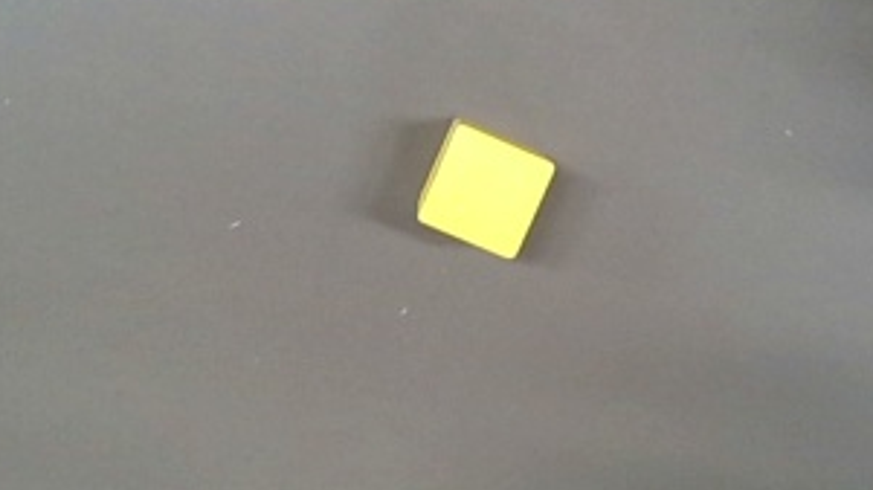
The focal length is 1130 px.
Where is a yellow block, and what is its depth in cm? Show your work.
Position in the image: (485, 187)
Endpoints: (432, 167), (534, 211)
Apparent size = √((534 − 432)² + (211 − 167)²) = 111 px
Real size ≈ 5.2 cm
Depth = focal length × real size ÷ apparent size = 1130 × 5.2 ÷ 111 = 52.9 cm
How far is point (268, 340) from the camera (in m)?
0.580
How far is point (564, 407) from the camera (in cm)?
58.4
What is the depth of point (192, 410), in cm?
58.4
